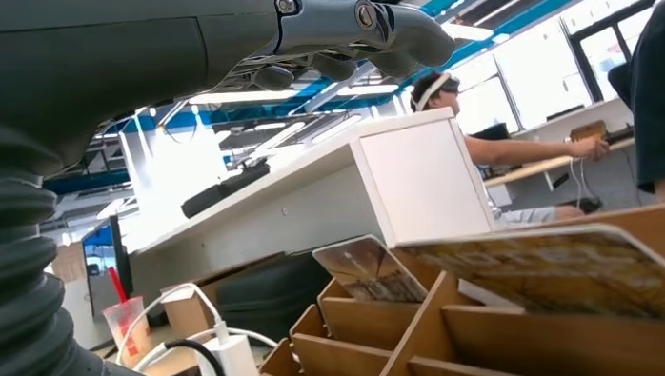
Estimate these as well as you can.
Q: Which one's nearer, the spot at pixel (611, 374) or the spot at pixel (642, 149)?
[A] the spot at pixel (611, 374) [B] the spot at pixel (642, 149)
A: A
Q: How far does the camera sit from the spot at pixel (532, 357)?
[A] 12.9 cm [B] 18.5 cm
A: A
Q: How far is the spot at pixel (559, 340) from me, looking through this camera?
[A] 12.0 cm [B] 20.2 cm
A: A
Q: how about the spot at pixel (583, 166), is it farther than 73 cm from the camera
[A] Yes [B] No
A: A
